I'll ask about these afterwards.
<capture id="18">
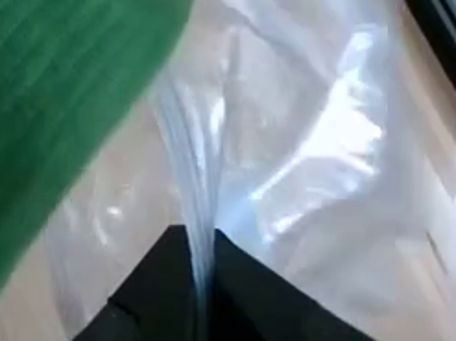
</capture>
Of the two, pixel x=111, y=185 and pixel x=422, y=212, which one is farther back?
pixel x=422, y=212

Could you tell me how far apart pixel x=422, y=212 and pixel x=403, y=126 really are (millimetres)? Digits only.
60

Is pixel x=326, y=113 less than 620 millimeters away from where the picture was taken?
Yes

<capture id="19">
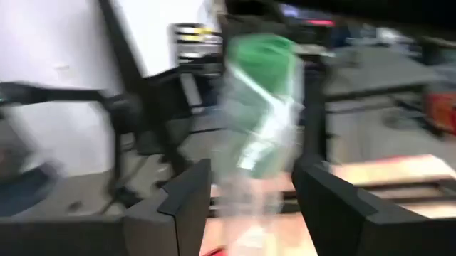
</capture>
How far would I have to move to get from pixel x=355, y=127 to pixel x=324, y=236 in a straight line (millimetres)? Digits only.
2693

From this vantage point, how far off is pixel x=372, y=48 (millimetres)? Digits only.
1192

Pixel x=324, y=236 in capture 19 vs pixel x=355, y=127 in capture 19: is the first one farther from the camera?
No

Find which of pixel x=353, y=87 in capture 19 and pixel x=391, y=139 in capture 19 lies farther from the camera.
pixel x=391, y=139 in capture 19

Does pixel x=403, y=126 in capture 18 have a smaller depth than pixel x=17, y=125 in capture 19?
Yes

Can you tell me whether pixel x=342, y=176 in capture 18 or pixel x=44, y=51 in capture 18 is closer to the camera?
pixel x=44, y=51 in capture 18

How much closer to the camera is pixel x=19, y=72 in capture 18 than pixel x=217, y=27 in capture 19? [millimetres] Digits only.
195

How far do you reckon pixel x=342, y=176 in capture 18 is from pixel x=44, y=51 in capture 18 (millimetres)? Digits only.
339

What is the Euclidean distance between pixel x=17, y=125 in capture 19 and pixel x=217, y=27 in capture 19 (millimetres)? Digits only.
3226

